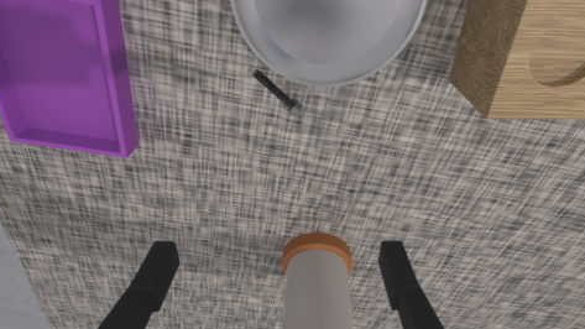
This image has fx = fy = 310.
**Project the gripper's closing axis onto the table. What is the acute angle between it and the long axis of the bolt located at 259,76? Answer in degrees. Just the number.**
45

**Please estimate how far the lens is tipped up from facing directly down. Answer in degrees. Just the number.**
37

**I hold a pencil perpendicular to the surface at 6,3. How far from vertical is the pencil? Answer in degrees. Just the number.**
0

